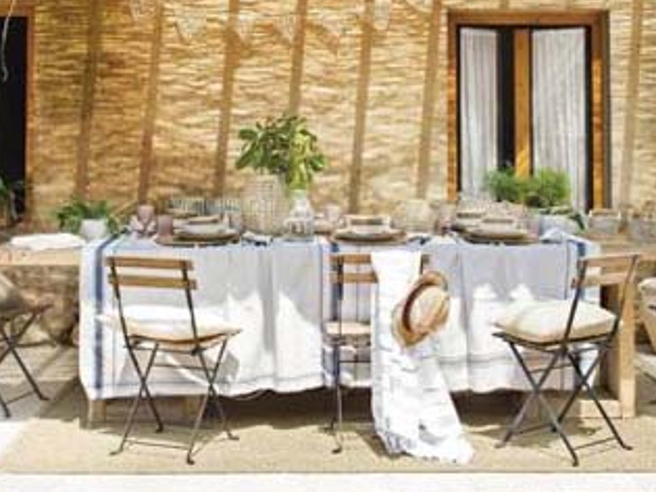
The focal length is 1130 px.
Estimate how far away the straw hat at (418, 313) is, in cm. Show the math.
Endpoints: (446, 280), (401, 343)
Real span ≈ 31.3 cm
Span in the image = √((446 − 401)² + (343 − 280)²) = 77 px
Distance from the camera = focal length × real span ÷ span in the image = 1130 × 31.3 ÷ 77 = 459.3 cm
